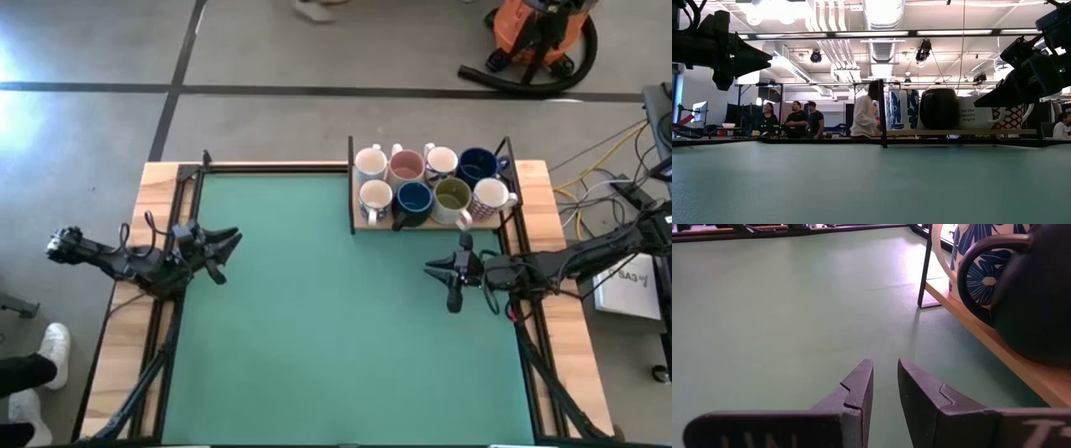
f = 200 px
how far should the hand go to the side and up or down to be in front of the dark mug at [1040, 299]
11.0 cm right / 3.1 cm up
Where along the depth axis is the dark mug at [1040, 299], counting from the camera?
roughly 14.3 cm
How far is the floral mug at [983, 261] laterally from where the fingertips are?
10.4 cm right
